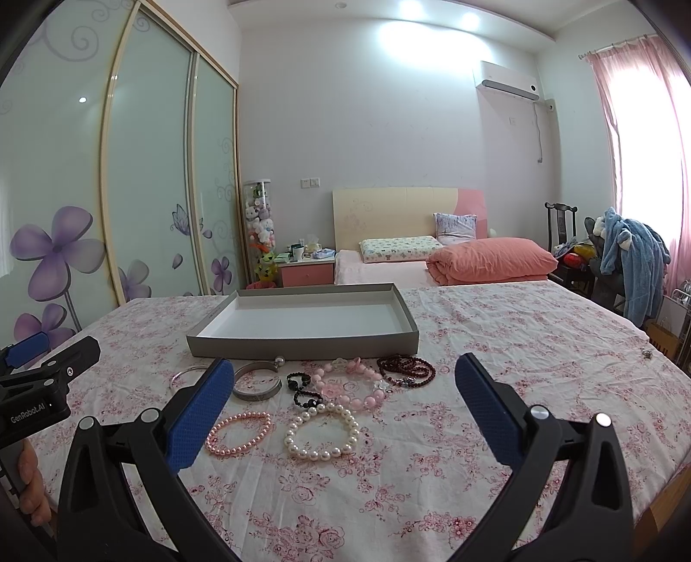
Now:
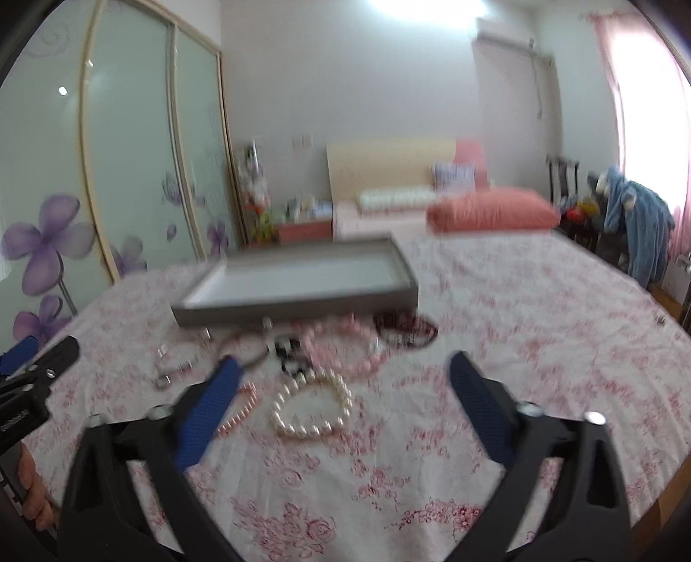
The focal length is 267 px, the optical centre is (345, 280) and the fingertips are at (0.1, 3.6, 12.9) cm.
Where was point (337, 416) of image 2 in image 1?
[345, 442]
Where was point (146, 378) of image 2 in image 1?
[159, 400]
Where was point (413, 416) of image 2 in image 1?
[412, 443]
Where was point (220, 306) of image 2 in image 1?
[233, 339]
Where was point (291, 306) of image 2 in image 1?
[301, 343]
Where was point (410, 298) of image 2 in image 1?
[411, 341]
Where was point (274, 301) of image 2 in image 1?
[285, 338]
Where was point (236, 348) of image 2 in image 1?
[250, 380]
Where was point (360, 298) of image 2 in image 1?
[365, 339]
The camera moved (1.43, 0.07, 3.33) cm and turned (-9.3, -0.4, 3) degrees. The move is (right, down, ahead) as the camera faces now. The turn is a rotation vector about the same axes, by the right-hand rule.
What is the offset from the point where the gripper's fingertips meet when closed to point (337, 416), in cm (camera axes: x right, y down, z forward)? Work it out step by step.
In image 1: (345, 442)
Lens distortion: too large to triangulate
Depth by eye: about 19.0 cm
Right of the camera: about -0.6 cm
Down from the camera: about 10.6 cm
Offset = (right, down, depth) - fingertips = (-0.6, 10.6, 19.0) - (0.1, 3.6, 12.9) = (-0.7, 7.0, 6.1) cm
Would closing now pinch that exact spot? no
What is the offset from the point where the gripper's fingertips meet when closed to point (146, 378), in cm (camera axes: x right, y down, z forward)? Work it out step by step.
In image 1: (159, 400)
Lens distortion: too large to triangulate
Depth by eye: about 22.7 cm
Right of the camera: about -22.8 cm
Down from the camera: about 11.3 cm
Offset = (right, down, depth) - fingertips = (-22.8, 11.3, 22.7) - (0.1, 3.6, 12.9) = (-22.9, 7.7, 9.8) cm
Would closing now pinch that exact spot? no
